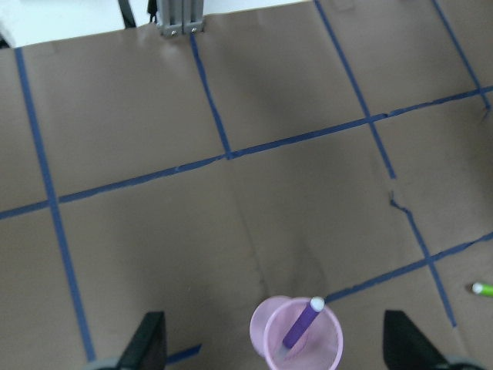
### Operator question: is the pink cup to the gripper's left in this view? Yes or no?
no

### Which direction along the image's vertical axis must the gripper shift to point at the pink cup?
down

### What distance along the pointing axis separates the jaws from the pink cup? Round it. Say it as you would aloud.
twenty-six centimetres

